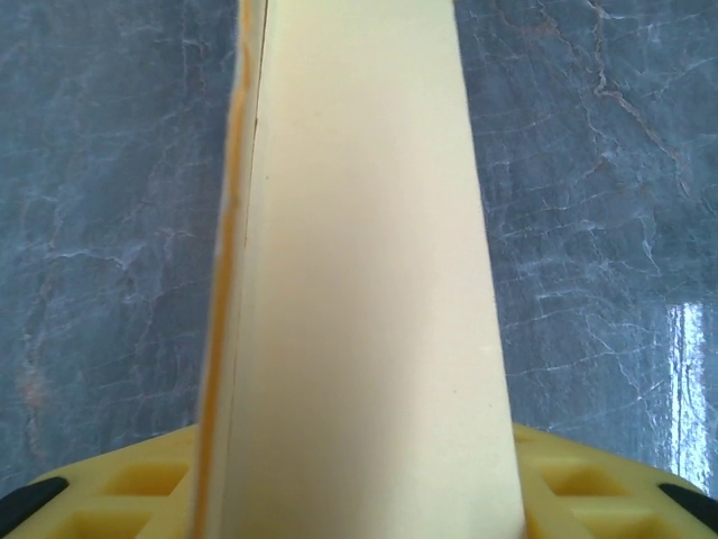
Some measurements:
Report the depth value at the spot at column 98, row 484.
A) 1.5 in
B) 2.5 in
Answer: B
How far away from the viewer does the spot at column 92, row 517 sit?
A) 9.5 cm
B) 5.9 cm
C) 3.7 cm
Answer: B
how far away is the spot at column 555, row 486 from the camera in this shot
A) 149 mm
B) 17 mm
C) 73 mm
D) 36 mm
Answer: C
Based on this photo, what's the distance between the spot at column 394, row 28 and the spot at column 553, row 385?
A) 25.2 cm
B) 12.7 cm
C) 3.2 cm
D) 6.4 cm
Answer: B
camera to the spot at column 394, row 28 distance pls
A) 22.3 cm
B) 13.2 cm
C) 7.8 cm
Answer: C
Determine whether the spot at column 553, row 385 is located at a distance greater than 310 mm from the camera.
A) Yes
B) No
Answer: B
